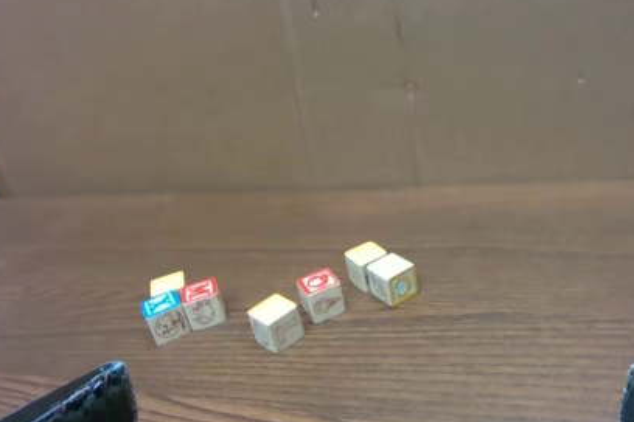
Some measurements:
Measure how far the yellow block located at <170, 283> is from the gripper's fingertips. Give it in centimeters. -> 41.6 cm.
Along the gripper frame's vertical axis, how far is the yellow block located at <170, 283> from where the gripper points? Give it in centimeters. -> Down 18.6 cm.
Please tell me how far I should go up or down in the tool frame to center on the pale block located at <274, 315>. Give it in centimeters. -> Down 17.0 cm.
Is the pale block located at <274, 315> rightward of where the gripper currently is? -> No.
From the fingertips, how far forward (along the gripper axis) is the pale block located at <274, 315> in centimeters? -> 25.0 cm.
